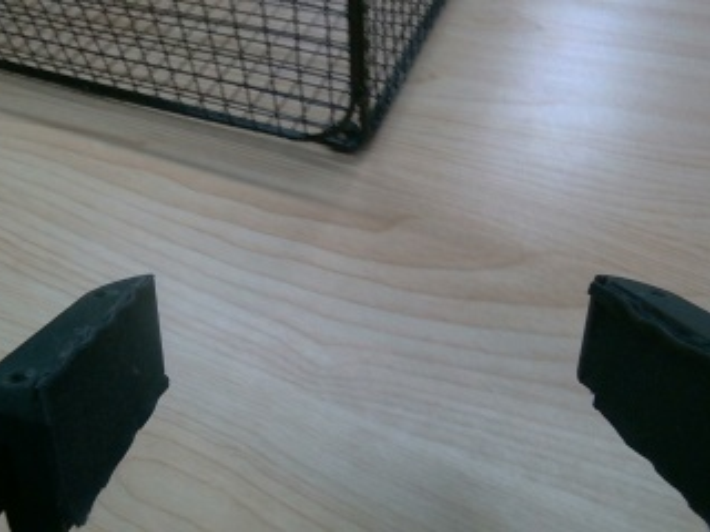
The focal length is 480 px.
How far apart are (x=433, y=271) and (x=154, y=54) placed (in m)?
0.208

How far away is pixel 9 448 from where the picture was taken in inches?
2.29

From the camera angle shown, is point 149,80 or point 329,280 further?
point 149,80

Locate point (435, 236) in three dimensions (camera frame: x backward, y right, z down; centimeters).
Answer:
(-19.7, 3.2, -1.2)

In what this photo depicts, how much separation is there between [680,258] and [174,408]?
19.4 cm

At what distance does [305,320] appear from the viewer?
6.95 inches

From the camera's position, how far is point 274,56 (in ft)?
0.873

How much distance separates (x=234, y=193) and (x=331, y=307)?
0.073m

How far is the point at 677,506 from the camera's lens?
14.3 centimetres

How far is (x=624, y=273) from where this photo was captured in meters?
0.187

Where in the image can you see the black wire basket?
(349, 67)

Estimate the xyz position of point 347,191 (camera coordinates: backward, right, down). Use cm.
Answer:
(-21.1, -0.4, -3.2)

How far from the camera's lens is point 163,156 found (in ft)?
0.741

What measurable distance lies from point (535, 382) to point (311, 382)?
75 millimetres

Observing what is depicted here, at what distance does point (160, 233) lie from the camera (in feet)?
0.656

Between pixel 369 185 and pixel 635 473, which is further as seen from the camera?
pixel 369 185

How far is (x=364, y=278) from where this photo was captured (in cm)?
18.7

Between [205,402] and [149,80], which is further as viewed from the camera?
[149,80]
